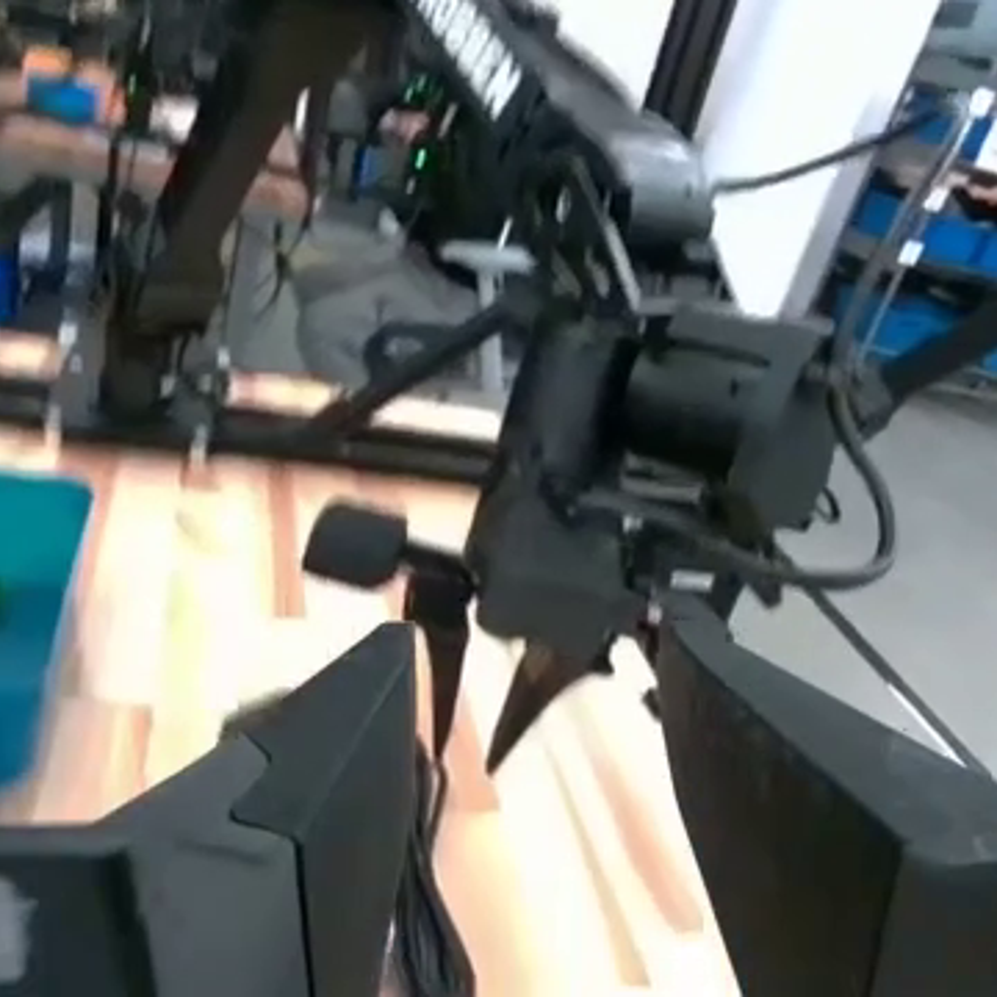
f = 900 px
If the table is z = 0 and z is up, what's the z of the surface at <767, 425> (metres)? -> Its height is 0.253 m.
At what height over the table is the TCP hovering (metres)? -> I'd estimate 0.280 m.
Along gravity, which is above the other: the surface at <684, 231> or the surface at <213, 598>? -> The surface at <684, 231> is higher.
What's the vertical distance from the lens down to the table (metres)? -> The camera is at 0.344 m.
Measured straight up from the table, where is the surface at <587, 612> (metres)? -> Its height is 0.169 m.
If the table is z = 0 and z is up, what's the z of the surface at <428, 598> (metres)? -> It's 0.132 m up.
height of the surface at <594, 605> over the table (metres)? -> It's 0.173 m up.
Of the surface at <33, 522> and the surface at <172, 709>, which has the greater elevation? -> The surface at <33, 522> is higher.
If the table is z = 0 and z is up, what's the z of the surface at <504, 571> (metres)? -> It's 0.173 m up.
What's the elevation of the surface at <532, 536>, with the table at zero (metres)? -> Its height is 0.184 m.
